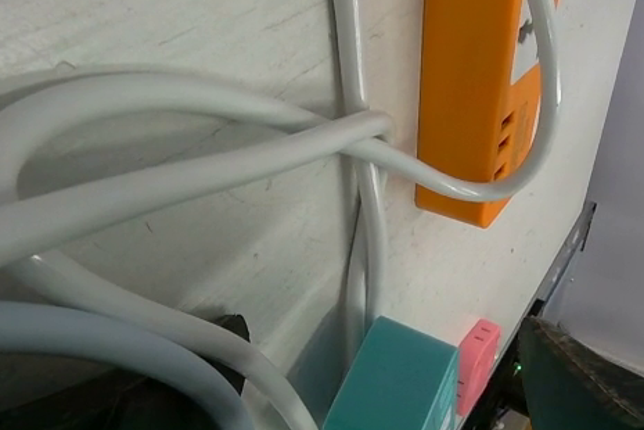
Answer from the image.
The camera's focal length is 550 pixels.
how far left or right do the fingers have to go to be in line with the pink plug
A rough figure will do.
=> right: 61 millimetres
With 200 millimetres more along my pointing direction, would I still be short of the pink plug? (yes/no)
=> no
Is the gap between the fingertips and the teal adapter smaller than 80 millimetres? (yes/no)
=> yes
